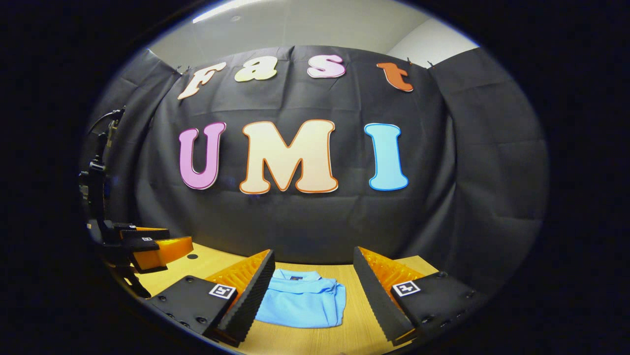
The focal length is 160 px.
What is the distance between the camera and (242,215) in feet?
1.775

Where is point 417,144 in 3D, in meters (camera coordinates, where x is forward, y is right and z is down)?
(0.571, 0.453, -0.187)

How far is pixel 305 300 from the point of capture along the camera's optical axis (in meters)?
0.313

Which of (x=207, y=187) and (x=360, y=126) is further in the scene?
(x=360, y=126)

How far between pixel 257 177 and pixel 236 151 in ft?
0.473

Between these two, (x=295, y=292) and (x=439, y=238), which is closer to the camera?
(x=295, y=292)

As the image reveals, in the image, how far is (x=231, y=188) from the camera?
20.85 inches

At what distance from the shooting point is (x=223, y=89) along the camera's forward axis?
0.496 meters

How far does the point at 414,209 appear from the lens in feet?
1.802

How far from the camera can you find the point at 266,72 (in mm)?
539

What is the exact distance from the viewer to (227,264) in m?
0.461

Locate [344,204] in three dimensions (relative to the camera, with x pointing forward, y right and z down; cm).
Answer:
(54.0, 10.4, 9.0)

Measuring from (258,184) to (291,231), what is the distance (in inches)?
8.88

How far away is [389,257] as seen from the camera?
0.549 metres

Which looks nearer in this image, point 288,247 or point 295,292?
point 295,292

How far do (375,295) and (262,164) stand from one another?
1.766 ft

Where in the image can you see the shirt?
(302, 303)

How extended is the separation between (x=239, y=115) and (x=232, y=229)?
0.514 meters
